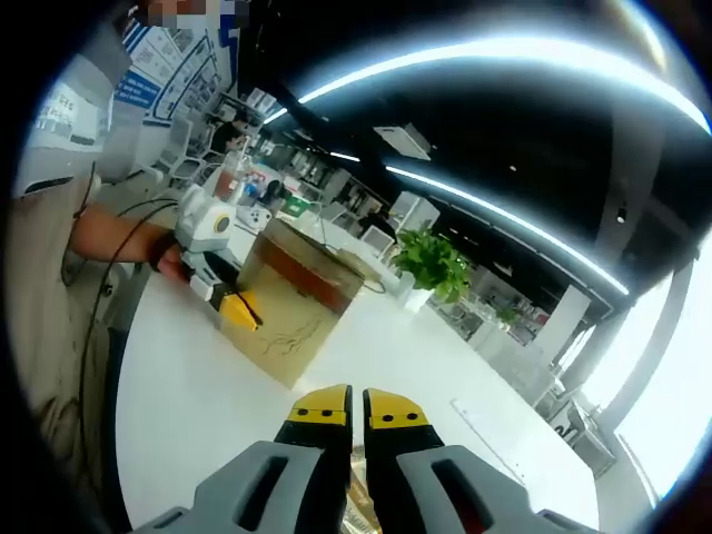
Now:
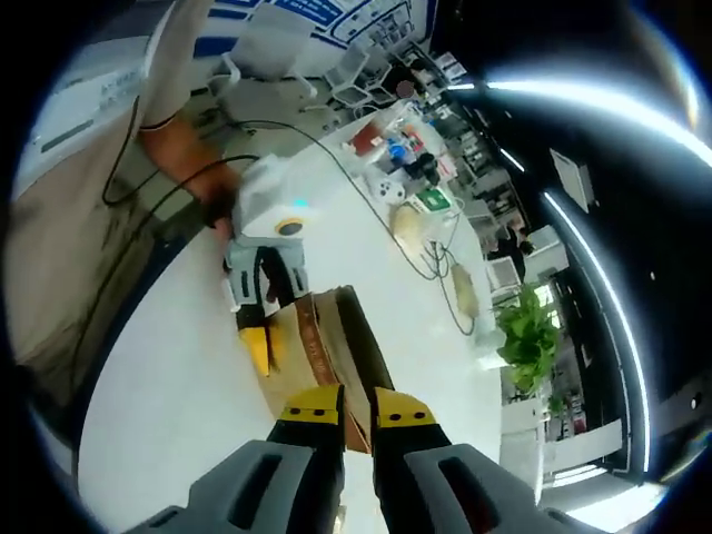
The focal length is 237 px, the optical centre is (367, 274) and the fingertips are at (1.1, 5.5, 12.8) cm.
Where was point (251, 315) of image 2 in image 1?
[223, 290]
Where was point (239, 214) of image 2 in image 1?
[184, 231]
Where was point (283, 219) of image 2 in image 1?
[217, 217]
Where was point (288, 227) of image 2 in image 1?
[222, 222]
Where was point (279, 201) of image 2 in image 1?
[213, 206]
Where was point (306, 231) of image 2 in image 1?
[231, 228]
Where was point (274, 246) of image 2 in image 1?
[212, 250]
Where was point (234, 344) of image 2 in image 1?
[214, 338]
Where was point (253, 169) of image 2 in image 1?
[184, 197]
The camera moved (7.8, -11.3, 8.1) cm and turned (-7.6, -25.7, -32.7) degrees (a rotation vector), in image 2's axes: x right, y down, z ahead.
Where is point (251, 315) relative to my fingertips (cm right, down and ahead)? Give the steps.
Same point in image 1: (223, 290)
Lens distortion: too large to triangulate
Depth ≈ 19.7 cm
Right of the camera ≈ -10.6 cm
Down from the camera ≈ 3.8 cm
Offset = (right, down, depth) − fingertips = (-10.6, 3.8, 19.7) − (1.1, 5.5, 12.8) = (-11.7, -1.7, 6.9) cm
Would closing now pinch that exact spot? no
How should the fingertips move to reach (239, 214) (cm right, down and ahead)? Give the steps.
Same point in image 1: (184, 231)
Lens distortion: too large to triangulate
Depth ≈ 19.2 cm
Right of the camera ≈ -11.9 cm
Down from the camera ≈ -5.6 cm
Offset = (right, down, depth) − fingertips = (-11.9, -5.6, 19.2) − (1.1, 5.5, 12.8) = (-13.0, -11.1, 6.4) cm
Would closing now pinch that exact spot? no
